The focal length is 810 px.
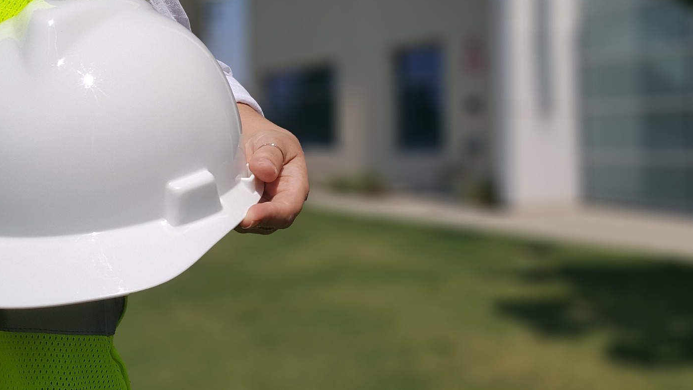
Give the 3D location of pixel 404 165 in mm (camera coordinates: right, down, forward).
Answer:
(1234, -639, 17301)

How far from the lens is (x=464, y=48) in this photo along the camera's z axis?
1513 cm

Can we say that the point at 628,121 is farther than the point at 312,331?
Yes

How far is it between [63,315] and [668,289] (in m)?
6.76

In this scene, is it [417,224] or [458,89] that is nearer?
[417,224]

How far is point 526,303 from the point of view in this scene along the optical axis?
268 inches

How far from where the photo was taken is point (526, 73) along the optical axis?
13.0 metres

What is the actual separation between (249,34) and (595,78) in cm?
1298

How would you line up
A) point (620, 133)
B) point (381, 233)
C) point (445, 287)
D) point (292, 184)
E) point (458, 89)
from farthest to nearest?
point (458, 89), point (620, 133), point (381, 233), point (445, 287), point (292, 184)

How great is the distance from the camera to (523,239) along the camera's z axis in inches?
398

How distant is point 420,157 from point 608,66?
4951 millimetres

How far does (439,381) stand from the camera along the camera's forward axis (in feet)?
16.2

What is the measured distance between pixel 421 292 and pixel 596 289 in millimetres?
1530

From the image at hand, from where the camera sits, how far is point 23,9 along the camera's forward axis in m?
1.07

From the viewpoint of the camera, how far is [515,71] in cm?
1289

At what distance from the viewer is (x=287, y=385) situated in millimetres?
4877

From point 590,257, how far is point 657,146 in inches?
177

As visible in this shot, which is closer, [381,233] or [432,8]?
[381,233]

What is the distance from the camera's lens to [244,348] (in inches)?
221

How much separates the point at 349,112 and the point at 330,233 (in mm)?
8199

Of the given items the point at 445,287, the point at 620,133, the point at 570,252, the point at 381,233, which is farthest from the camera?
the point at 620,133

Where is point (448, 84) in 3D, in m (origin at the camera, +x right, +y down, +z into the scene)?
(1.98, -2.14, 15.70)

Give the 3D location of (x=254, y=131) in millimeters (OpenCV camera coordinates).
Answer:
(-158, -108, 1378)
